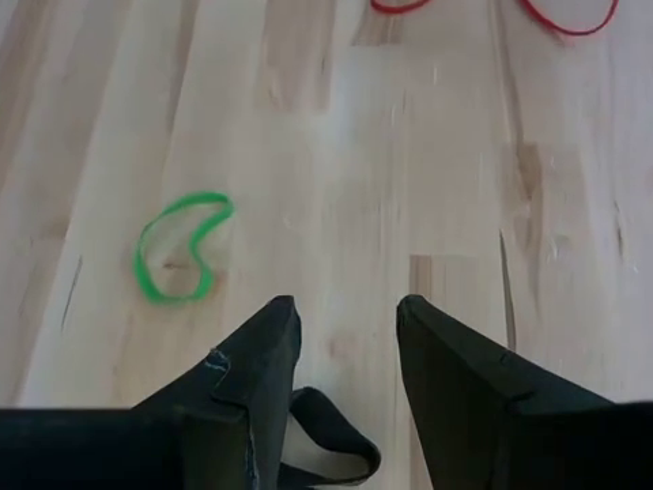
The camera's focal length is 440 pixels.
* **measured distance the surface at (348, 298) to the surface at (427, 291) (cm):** 4
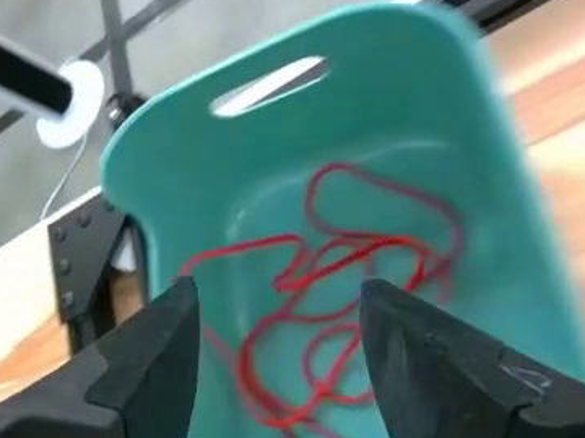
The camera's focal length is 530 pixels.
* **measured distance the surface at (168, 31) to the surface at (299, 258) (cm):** 144
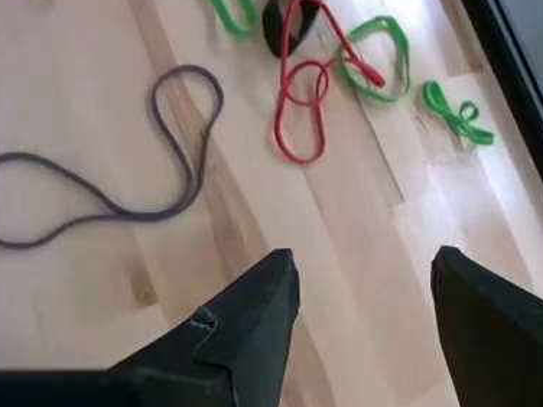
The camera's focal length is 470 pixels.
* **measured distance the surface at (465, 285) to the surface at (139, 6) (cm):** 21
